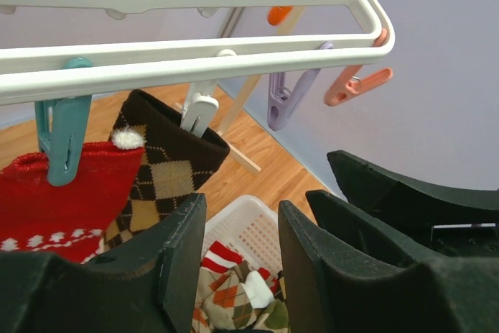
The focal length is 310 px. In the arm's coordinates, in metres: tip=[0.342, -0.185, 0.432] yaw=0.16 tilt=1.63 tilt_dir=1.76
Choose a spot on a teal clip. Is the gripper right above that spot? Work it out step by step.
Teal clip: pixel (60, 138)
Going straight down, the gripper lands: below the image
Gap right in the image ~ -0.085 m
Gap up in the image ~ 0.011 m
Image right, in the arm's axes = (cos(yaw), sin(yaw)) = (cos(0.16), sin(0.16)) = (0.987, 0.159)
Image up, in the arm's axes = (-sin(yaw), cos(yaw)) = (-0.159, 0.987)
Move = gap right * image right + gap up * image up = -0.085 * (0.987, 0.159) + 0.011 * (-0.159, 0.987) = (-0.086, -0.003) m
Target = tip + move = (0.342, -0.185) + (-0.086, -0.003) = (0.256, -0.188) m
Length of the move = sqrt((-0.086)**2 + (-0.003)**2) = 0.086 m
Lined up (within 0.02 m)? 0.086 >= 0.02, so no
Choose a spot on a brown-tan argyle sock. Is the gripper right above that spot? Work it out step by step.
Brown-tan argyle sock: pixel (182, 158)
Going straight down, the gripper lands: below the image
Gap right in the image ~ -0.028 m
Gap up in the image ~ 0.038 m
Image right, in the arm's axes = (cos(yaw), sin(yaw)) = (cos(0.16), sin(0.16)) = (0.987, 0.159)
Image up, in the arm's axes = (-sin(yaw), cos(yaw)) = (-0.159, 0.987)
Move = gap right * image right + gap up * image up = -0.028 * (0.987, 0.159) + 0.038 * (-0.159, 0.987) = (-0.034, 0.033) m
Target = tip + move = (0.342, -0.185) + (-0.034, 0.033) = (0.308, -0.152) m
Length of the move = sqrt((-0.034)**2 + 0.033**2) = 0.047 m
Lined up (within 0.02 m)? 0.047 >= 0.02, so no
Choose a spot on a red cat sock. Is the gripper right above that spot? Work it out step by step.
Red cat sock: pixel (49, 218)
Going straight down, the gripper lands: below the image
Gap right in the image ~ -0.089 m
Gap up in the image ~ 0.007 m
Image right, in the arm's axes = (cos(yaw), sin(yaw)) = (cos(0.16), sin(0.16)) = (0.987, 0.159)
Image up, in the arm's axes = (-sin(yaw), cos(yaw)) = (-0.159, 0.987)
Move = gap right * image right + gap up * image up = -0.089 * (0.987, 0.159) + 0.007 * (-0.159, 0.987) = (-0.089, -0.007) m
Target = tip + move = (0.342, -0.185) + (-0.089, -0.007) = (0.253, -0.192) m
Length of the move = sqrt((-0.089)**2 + (-0.007)**2) = 0.089 m
Lined up (within 0.02 m)? 0.089 >= 0.02, so no
